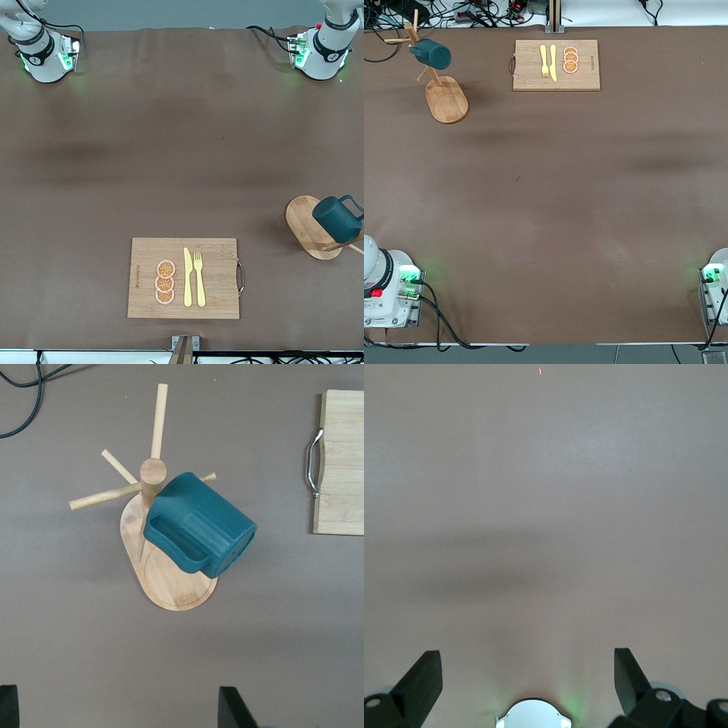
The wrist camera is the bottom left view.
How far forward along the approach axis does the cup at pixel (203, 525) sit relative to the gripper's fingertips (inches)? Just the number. 7
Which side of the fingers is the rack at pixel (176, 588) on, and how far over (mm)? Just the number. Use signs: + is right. 74
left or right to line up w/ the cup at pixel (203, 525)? right
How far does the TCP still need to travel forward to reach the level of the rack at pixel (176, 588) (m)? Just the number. 0.43
